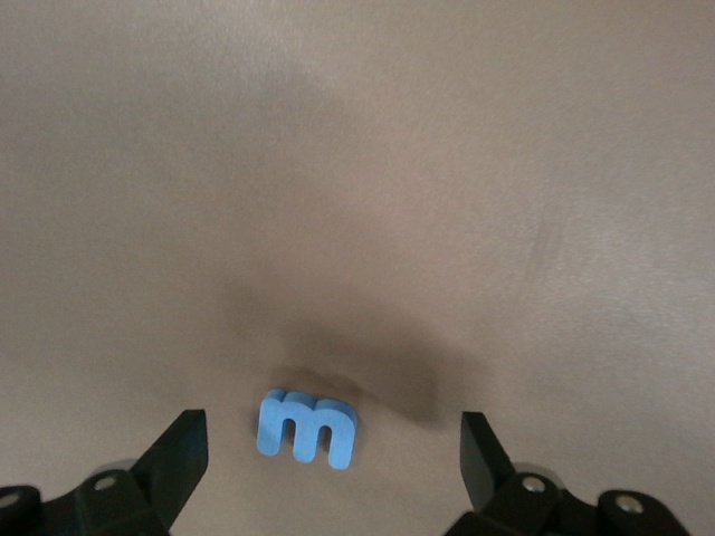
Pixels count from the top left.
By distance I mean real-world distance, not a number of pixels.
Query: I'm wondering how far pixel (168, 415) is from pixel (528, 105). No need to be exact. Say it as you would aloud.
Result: Seventeen centimetres
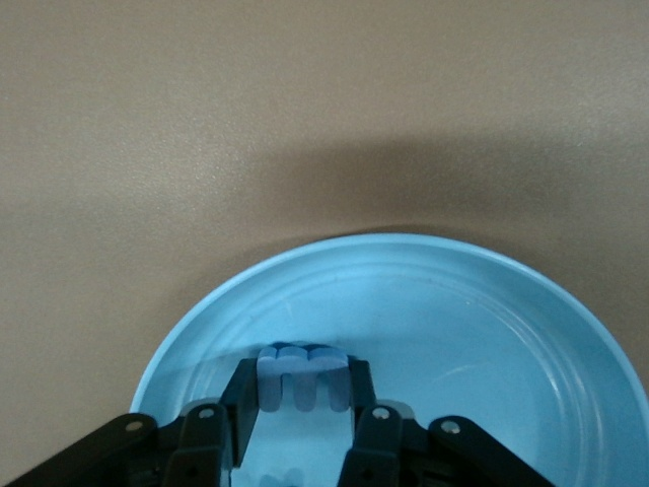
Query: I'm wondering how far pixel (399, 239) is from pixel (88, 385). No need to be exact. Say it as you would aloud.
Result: Fifteen centimetres
